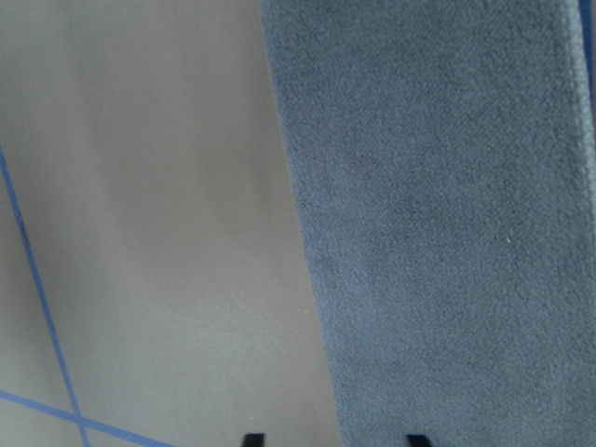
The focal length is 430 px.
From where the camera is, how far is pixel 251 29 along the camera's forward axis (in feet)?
0.718

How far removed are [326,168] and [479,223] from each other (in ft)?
0.246

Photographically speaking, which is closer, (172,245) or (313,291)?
(313,291)

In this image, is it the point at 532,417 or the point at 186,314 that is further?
the point at 186,314

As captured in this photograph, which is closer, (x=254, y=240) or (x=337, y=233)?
(x=337, y=233)

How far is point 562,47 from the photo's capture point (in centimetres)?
15.4

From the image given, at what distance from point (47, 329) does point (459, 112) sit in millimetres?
396

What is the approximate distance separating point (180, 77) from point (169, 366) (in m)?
0.207

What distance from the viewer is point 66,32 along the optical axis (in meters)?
0.285

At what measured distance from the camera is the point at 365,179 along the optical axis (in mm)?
203

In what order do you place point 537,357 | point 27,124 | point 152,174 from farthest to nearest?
point 27,124, point 152,174, point 537,357

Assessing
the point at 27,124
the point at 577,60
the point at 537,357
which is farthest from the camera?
the point at 27,124

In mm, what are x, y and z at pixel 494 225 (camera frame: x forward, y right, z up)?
(181, 83, -2)

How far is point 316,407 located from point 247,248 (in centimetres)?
10.6

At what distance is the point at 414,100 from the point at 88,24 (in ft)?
0.713

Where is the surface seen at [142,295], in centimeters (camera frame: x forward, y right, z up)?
(31.6, -11.5, -5.4)

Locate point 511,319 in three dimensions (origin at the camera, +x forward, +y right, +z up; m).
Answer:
(0.187, 0.093, -0.043)

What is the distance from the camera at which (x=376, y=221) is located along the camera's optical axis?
206 millimetres

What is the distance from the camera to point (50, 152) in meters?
0.327

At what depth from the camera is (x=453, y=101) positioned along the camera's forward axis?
0.177 m

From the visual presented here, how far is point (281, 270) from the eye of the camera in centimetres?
24.9

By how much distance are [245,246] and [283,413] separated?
0.113 meters

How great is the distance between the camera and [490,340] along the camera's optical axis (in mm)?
194
